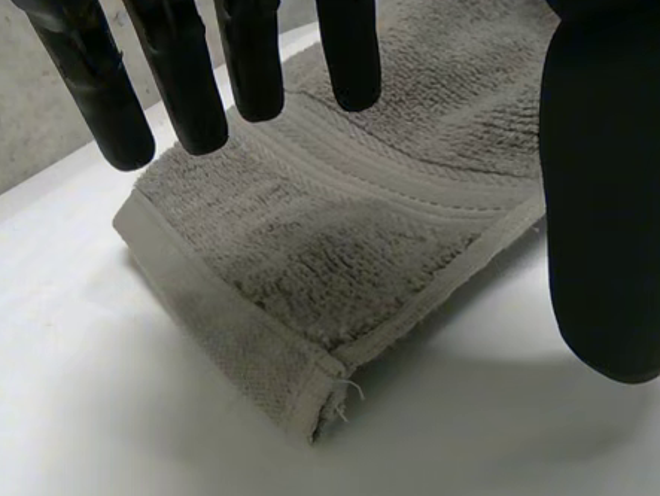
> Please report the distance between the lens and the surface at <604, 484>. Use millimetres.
120 millimeters.
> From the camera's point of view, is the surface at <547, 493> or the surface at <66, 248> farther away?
The surface at <66, 248>.
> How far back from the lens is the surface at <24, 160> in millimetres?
629 millimeters.
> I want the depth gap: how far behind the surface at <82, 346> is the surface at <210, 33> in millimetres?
585 millimeters.
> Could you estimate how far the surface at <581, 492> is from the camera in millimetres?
120 millimeters.
